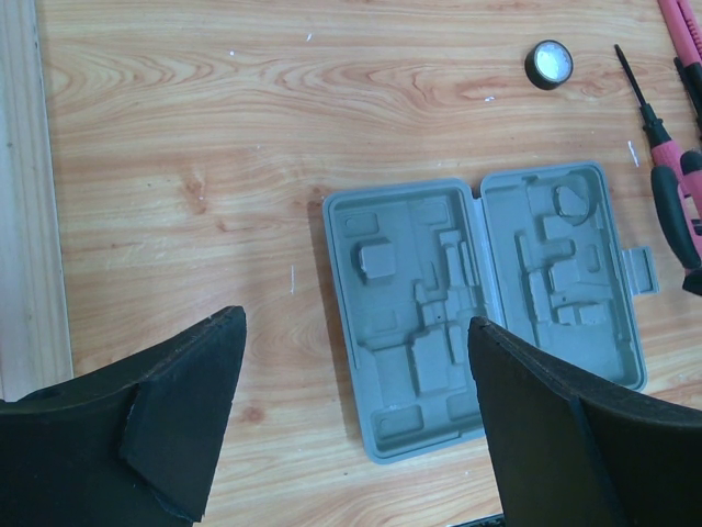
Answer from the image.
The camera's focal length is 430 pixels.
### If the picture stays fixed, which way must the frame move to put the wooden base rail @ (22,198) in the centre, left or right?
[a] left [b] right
[a] left

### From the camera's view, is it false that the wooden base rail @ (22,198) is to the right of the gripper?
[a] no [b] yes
[b] yes

